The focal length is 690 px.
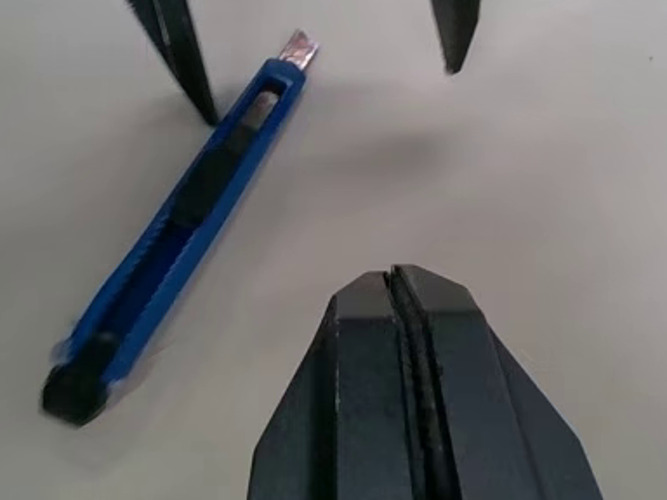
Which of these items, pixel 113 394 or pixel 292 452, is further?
pixel 113 394

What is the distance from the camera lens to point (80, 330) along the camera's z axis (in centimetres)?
15.8

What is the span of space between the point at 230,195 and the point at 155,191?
20mm

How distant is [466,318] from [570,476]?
0.02 m

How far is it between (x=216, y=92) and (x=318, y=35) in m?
0.04

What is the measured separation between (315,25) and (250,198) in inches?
2.83

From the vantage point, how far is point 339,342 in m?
0.07

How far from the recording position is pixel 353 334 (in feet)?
0.24

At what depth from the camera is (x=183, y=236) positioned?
0.17m

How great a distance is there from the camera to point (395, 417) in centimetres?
6.4

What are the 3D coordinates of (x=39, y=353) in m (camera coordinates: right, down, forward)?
(-0.066, 0.023, 0.157)

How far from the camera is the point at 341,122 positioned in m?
0.20

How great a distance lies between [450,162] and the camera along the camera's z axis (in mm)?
203

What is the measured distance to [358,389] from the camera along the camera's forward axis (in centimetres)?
6.6

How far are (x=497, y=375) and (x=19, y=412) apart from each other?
0.12 metres

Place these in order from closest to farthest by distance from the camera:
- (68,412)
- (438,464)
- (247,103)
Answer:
(438,464) → (68,412) → (247,103)

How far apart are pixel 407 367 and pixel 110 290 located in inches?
4.32

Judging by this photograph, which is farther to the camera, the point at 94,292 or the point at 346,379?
the point at 94,292

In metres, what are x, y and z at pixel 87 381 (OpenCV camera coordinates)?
(-0.054, 0.029, 0.153)

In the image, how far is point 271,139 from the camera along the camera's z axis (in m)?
0.20

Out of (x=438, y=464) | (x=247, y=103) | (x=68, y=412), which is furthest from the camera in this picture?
(x=247, y=103)

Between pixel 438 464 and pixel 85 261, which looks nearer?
pixel 438 464

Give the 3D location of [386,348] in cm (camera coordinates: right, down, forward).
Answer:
(0.6, 1.0, 7.1)
